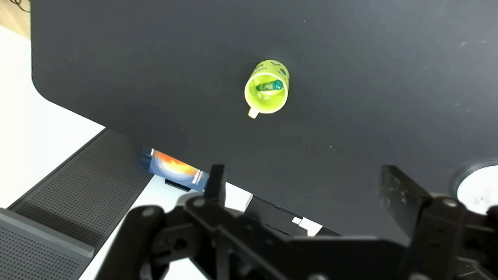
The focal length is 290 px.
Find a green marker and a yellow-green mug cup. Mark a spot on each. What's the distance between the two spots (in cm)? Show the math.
Green marker: at (274, 86), depth: about 54.7 cm
Yellow-green mug cup: at (270, 71), depth: about 55.6 cm
Gap in the image plane: about 3.1 cm
Depth gap = 55.6 - 54.7 = 0.9 cm
Total distance = sqrt(gap in the image plane^2 + depth gap^2) = sqrt(3.1^2 + 0.9^2) = 3.2 cm
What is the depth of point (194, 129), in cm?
76.0
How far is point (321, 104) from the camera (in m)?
0.663
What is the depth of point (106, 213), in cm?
102.6
